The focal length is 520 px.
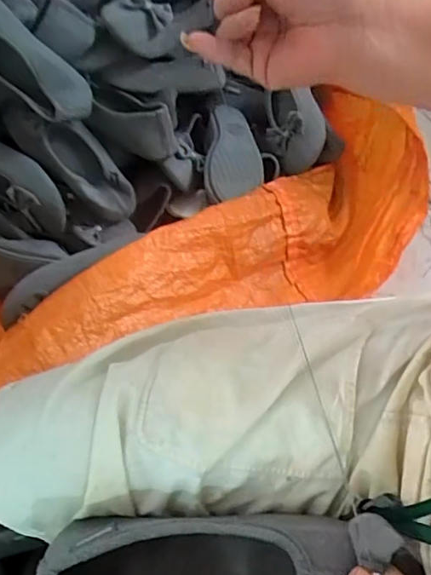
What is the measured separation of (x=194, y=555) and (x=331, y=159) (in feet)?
2.544

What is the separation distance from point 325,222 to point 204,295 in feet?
0.819

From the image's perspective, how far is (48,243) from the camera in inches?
30.98

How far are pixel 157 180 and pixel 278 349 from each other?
0.539 m

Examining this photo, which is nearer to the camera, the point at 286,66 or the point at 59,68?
the point at 286,66

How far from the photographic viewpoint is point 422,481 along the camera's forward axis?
0.310m

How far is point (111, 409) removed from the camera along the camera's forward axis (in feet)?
1.119

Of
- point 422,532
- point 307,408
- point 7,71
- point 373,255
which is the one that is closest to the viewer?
point 422,532

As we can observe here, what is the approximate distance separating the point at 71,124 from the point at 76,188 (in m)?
0.104

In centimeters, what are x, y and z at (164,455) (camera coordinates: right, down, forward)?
(-3.3, 10.9, 33.4)

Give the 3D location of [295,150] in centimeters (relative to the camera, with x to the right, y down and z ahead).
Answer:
(13.2, -22.8, 88.9)

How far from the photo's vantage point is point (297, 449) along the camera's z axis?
345 mm

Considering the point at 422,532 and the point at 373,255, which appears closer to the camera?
the point at 422,532

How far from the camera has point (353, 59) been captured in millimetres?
335

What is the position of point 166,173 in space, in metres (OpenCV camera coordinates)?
(-0.078, -0.181, 0.841)

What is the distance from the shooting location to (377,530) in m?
0.289

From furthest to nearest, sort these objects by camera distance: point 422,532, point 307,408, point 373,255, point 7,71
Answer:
1. point 373,255
2. point 7,71
3. point 307,408
4. point 422,532

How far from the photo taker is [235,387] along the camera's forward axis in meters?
0.352

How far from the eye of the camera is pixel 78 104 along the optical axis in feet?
2.533

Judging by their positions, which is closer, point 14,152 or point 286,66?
point 286,66

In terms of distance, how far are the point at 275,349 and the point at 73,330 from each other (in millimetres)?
311

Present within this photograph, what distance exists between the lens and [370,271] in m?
0.800

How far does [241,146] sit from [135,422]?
0.638m
